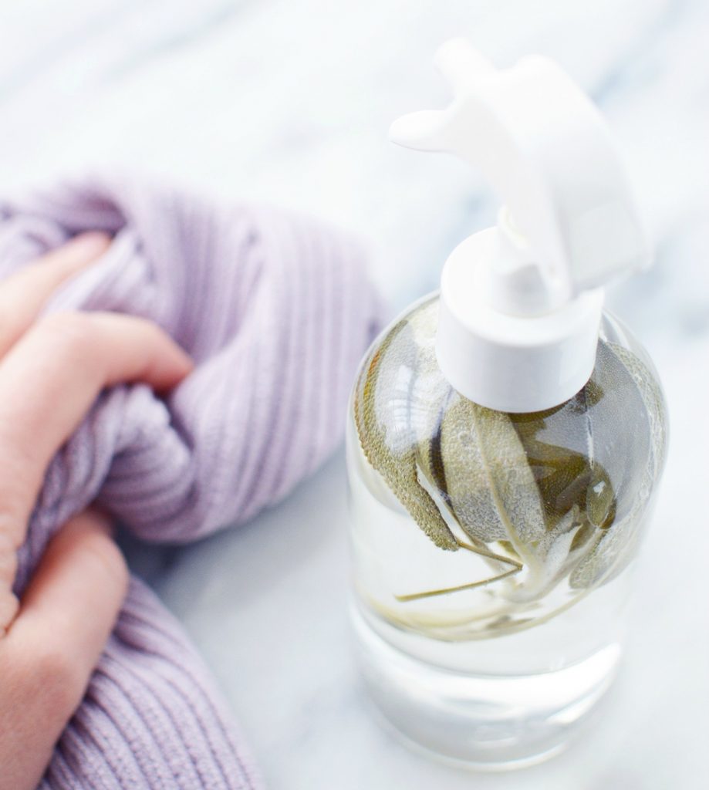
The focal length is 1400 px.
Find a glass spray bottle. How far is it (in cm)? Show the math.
Position in the image: (508, 437)
Edge pixels: (480, 764), (541, 62)
Size in the image = sqrt((541 - 480)^2 + (764 - 62)^2) = 705 px
Physical size ≈ 18.0 cm
Depth = focal length * physical size / size in the image = 1400 * 18.0 / 705 = 35.7 cm
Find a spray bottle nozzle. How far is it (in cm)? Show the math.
Position in the image: (536, 228)
Edge pixels: (520, 61), (536, 408)
Size in the image = sqrt((536 - 520)^2 + (408 - 61)^2) = 347 px
Physical size ≈ 7.3 cm
Depth = focal length * physical size / size in the image = 1400 * 7.3 / 347 = 29.5 cm
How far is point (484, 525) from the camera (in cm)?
35.7
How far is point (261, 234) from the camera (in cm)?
49.4
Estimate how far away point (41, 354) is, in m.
0.43
